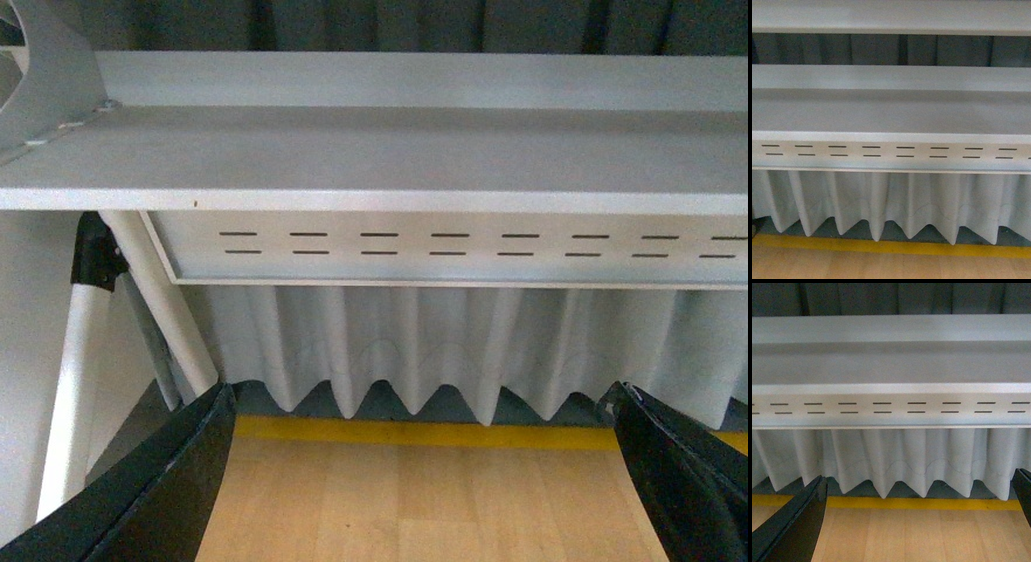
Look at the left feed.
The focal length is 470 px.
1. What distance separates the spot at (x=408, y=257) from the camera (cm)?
I'd estimate 60.4 centimetres.
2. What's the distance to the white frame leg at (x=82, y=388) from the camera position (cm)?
Its depth is about 50.4 centimetres.
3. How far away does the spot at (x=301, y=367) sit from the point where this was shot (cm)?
79.5 centimetres from the camera.
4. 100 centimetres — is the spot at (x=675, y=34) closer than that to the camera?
yes
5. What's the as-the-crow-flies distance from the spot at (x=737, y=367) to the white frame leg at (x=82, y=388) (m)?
Roughly 0.871 metres in a straight line.
